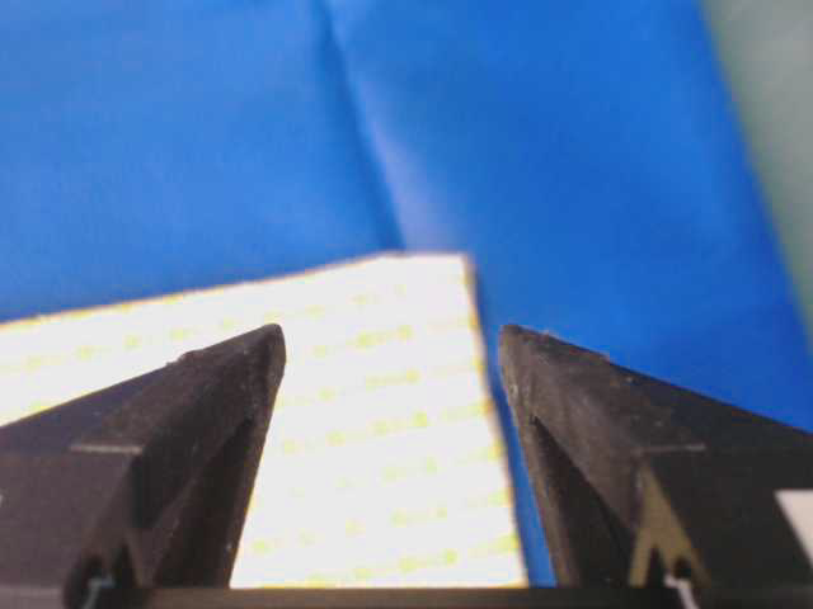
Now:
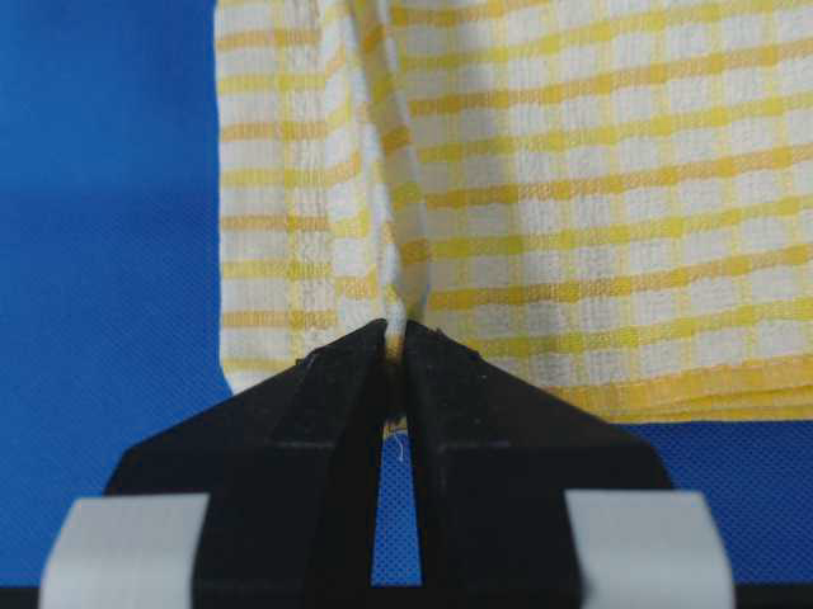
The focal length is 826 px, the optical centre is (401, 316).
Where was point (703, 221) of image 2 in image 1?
out of view
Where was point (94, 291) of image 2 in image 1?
out of view
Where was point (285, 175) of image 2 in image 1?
out of view
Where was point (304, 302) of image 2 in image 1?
out of view
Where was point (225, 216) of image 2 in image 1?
out of view
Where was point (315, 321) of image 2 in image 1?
out of view
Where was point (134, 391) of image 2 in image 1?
out of view
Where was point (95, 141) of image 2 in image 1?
out of view
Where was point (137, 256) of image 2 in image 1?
out of view
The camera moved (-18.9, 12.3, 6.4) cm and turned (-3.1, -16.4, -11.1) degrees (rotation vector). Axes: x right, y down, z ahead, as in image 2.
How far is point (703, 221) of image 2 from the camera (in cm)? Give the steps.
In image 1: out of view, so can't triangulate
Depth ~ 19.4 cm
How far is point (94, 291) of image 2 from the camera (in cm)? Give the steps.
In image 1: out of view, so can't triangulate
Depth ~ 22.0 cm
